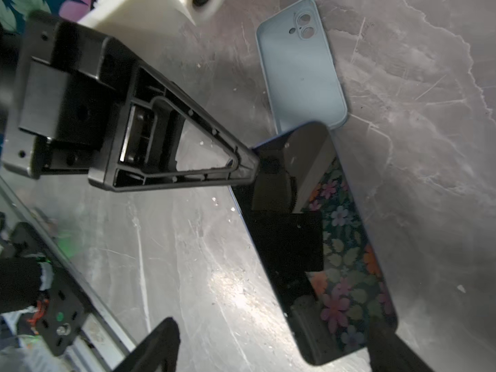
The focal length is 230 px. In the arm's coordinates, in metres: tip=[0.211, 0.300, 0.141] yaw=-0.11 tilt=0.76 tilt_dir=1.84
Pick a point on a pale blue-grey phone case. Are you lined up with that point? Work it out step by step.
Pale blue-grey phone case: pixel (306, 94)
Going straight down, the gripper lands at: (296, 301)
Gap right in the image ≈ 0.002 m
Gap up in the image ≈ 0.187 m
Image right, in the arm's axes = (cos(yaw), sin(yaw)) = (cos(-0.11), sin(-0.11)) = (0.994, -0.110)
Image up, in the arm's axes = (-sin(yaw), cos(yaw)) = (0.110, 0.994)
Move = gap right × image right + gap up × image up = 0.002 × (0.994, -0.110) + 0.187 × (0.110, 0.994) = (0.023, 0.186) m
Goal = tip + move = (0.211, 0.300) + (0.023, 0.186) = (0.234, 0.486) m
Length of the move = √(0.023² + 0.186²) = 0.187 m
Lined up (within 0.02 m)? 0.187 ≥ 0.02, so no
